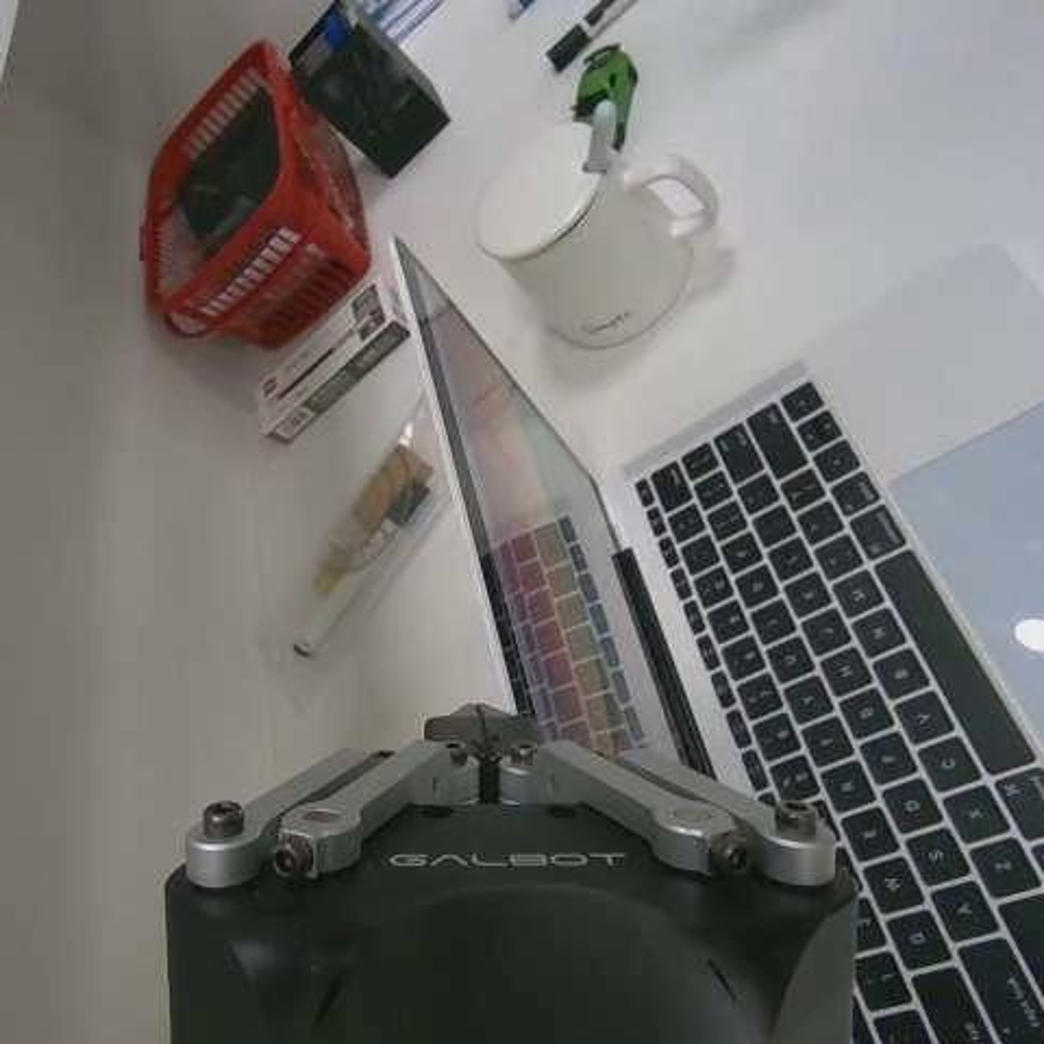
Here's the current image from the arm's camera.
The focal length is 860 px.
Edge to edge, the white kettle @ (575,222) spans 5 inches.
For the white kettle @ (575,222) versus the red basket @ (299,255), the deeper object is the red basket.
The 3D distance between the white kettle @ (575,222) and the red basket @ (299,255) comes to 12 inches.
